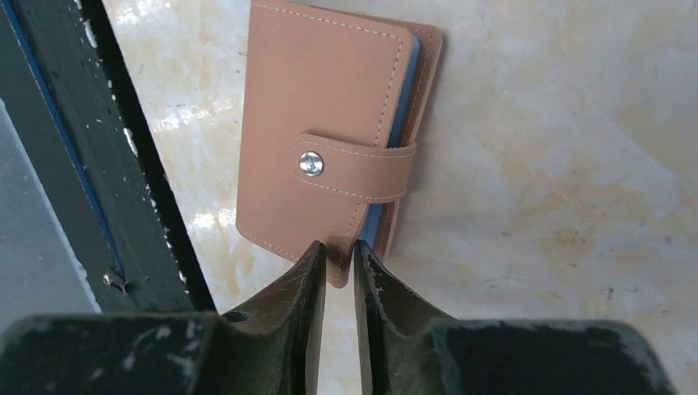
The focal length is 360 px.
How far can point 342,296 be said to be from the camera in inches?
7.50

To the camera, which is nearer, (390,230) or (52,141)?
(390,230)

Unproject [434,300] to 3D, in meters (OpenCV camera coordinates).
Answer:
(0.040, 0.048, 0.168)

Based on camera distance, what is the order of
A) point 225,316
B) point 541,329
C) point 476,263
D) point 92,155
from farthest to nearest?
1. point 92,155
2. point 476,263
3. point 225,316
4. point 541,329

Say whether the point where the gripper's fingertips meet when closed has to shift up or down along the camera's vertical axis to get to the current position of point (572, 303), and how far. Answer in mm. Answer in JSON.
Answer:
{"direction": "down", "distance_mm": 21}

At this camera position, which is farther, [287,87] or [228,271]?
[228,271]

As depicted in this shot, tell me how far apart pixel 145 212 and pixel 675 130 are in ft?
0.893

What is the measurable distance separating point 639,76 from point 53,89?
31.5 centimetres

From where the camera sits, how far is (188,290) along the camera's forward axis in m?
0.245

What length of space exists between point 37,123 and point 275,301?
269 mm

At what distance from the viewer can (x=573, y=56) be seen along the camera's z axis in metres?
0.116

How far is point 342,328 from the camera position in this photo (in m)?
0.198

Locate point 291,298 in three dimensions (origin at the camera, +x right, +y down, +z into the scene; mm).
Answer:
(-14, 24, 87)

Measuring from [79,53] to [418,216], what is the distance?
225mm

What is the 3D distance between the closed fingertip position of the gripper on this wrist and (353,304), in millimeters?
53

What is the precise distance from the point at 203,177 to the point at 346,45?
12.5cm

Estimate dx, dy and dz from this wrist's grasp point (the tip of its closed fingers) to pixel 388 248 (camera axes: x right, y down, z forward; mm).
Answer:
(21, 1, 11)

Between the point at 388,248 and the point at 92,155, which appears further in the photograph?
the point at 92,155

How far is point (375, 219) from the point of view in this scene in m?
0.147

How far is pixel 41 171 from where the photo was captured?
266 millimetres

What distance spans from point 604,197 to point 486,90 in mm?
57

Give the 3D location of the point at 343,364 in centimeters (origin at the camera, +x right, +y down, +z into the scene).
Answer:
(-0.3, 9.6, 20.7)

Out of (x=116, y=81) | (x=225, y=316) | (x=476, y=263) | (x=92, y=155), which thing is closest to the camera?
(x=225, y=316)

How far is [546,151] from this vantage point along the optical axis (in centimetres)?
12.8

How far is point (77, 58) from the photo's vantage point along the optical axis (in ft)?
0.709

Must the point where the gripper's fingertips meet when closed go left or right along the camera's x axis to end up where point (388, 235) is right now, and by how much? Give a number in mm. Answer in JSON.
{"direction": "right", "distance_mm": 21}

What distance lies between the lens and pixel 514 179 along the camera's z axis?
136 mm
